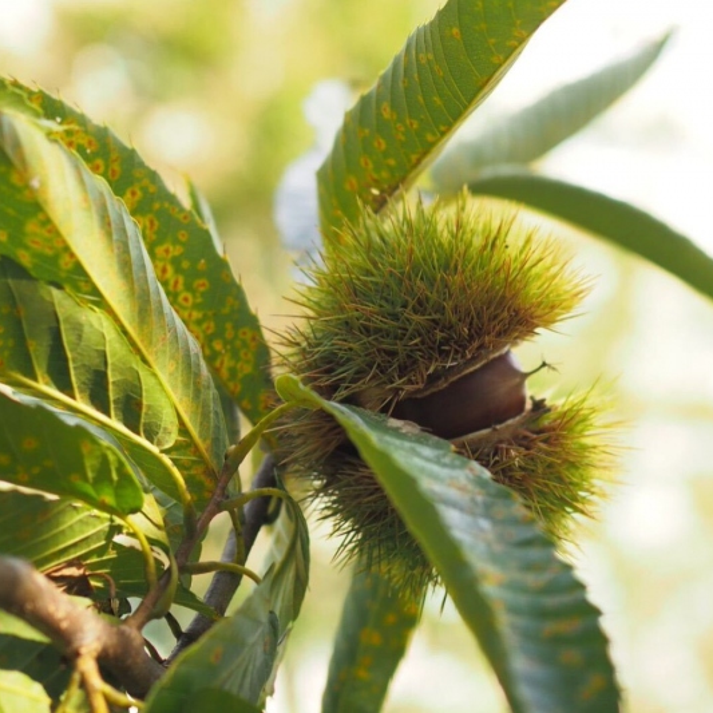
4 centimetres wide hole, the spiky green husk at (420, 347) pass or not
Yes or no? no
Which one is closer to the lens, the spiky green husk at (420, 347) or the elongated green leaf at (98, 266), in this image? The nearer one is the elongated green leaf.
